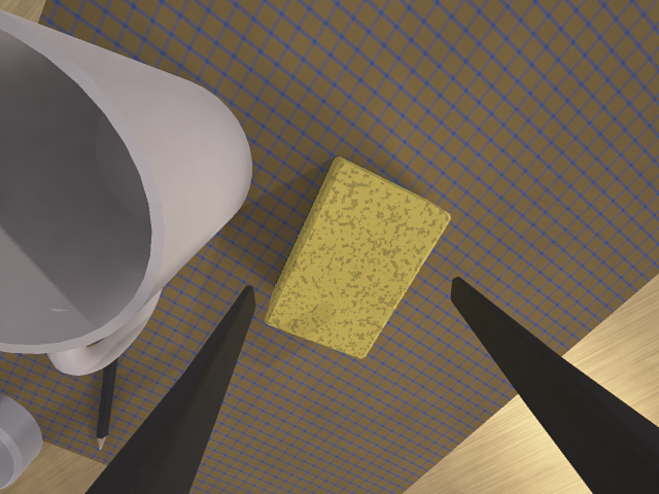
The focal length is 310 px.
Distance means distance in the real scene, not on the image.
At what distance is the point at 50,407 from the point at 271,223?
21.8 centimetres

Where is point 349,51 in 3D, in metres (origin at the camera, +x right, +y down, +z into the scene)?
(0.010, -0.097, 0.155)

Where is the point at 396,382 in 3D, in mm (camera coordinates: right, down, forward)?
(50, 100, 230)

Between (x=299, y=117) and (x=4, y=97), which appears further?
(x=299, y=117)

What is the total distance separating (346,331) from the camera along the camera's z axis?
0.166 meters

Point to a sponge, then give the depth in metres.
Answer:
(353, 258), 0.152 metres

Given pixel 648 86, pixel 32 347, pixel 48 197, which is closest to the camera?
pixel 32 347

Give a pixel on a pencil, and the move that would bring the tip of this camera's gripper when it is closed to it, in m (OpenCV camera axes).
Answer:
(106,401), offset (-0.165, 0.090, 0.092)

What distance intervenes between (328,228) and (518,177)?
0.387 feet

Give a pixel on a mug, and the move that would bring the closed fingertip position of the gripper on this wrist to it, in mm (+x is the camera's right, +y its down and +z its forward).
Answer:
(98, 191), offset (-130, -47, 37)

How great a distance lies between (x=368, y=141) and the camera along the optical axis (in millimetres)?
170

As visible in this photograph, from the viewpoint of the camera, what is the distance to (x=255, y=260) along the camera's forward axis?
7.57 inches

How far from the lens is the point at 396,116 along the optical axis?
166mm

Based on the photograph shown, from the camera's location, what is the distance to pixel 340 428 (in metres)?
0.244

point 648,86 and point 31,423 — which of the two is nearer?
point 648,86

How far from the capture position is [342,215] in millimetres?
144

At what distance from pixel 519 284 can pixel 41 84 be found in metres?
0.260

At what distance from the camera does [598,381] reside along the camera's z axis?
237 mm

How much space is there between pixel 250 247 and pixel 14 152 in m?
0.107

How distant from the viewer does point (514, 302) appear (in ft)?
0.684
